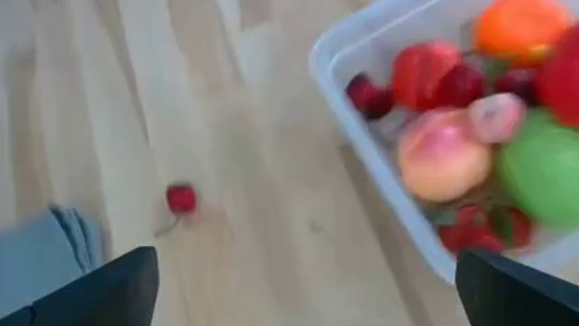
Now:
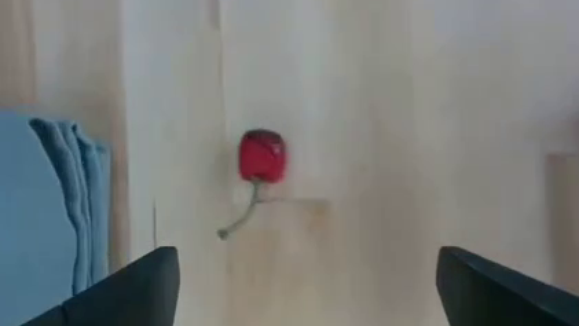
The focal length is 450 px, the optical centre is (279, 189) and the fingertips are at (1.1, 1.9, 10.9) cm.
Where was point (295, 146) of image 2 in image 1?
[200, 188]
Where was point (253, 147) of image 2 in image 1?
[175, 193]
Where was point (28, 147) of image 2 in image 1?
[49, 229]
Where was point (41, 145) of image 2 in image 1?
[57, 221]
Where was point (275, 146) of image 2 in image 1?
[188, 189]
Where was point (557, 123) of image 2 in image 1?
[329, 132]
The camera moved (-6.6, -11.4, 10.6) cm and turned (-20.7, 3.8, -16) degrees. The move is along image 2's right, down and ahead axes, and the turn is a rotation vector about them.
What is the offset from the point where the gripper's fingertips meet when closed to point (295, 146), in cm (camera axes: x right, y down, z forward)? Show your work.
Same point in image 1: (200, 188)
Lens distortion: small
Without the rotation = (200, 188) rotated by (20.7, -3.8, 16) degrees = (189, -11)
Parallax in y = -11 − 146 = -157 px
Pixels from centre = -11 − 189 = -200 px
Depth = (focal length × move down − pixels from centre × move ahead) ÷ parallax = (450 × (-11.4) − (-200) × 10.6) ÷ (-157) = (-5130 − (-2120)) ÷ (-157) = -3010 ÷ (-157) = 19.2 cm
Right of the camera = (x − centre x) × depth ÷ focal length = (295 − 279) × 19.2 ÷ 450 = 0.7 cm
Down from the camera = (y − centre y) × depth ÷ focal length = (146 − 189) × 19.2 ÷ 450 = -1.8 cm
Offset = (right, down, depth) − fingertips = (0.7, -1.8, 19.2) − (1.1, 1.9, 10.9) = (-0.4, -3.7, 8.3) cm
Between the fingers? no
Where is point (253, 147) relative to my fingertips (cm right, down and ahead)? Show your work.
Same point in image 1: (175, 193)
Lens distortion: small
Without the rotation = (175, 193) rotated by (20.7, -3.8, 16) degrees = (161, -13)
Parallax in y = -13 − 147 = -160 px
Pixels from centre = -13 − 189 = -202 px
Depth = (focal length × move down − pixels from centre × move ahead) ÷ parallax = (450 × (-11.4) − (-202) × 10.6) ÷ (-160) = (-5130 − (-2141.2)) ÷ (-160) = -2988.8 ÷ (-160) = 18.7 cm
Right of the camera = (x − centre x) × depth ÷ focal length = (253 − 279) × 18.7 ÷ 450 = -1.1 cm
Down from the camera = (y − centre y) × depth ÷ focal length = (147 − 189) × 18.7 ÷ 450 = -1.7 cm
Offset = (right, down, depth) − fingertips = (-1.1, -1.7, 18.7) − (1.1, 1.9, 10.9) = (-2.2, -3.6, 7.8) cm
Between the fingers? no
